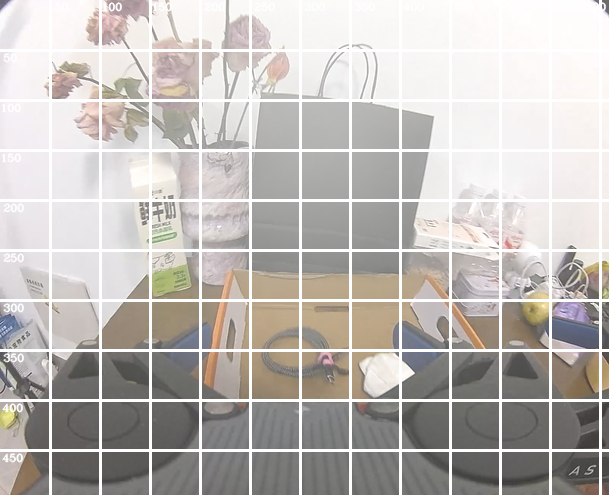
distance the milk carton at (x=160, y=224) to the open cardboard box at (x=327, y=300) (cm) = 29.1
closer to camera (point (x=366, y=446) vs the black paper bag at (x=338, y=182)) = point (x=366, y=446)
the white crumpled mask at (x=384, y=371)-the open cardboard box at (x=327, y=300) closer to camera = white crumpled mask
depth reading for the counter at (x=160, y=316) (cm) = 40.5
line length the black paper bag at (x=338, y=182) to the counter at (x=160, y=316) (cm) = 34.4
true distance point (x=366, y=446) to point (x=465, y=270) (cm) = 54.8
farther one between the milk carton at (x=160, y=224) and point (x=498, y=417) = milk carton at (x=160, y=224)
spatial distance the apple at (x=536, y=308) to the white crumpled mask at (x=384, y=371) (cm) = 36.9
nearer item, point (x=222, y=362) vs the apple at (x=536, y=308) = point (x=222, y=362)
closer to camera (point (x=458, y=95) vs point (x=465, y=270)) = point (x=458, y=95)
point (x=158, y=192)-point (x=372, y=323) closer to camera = point (x=158, y=192)
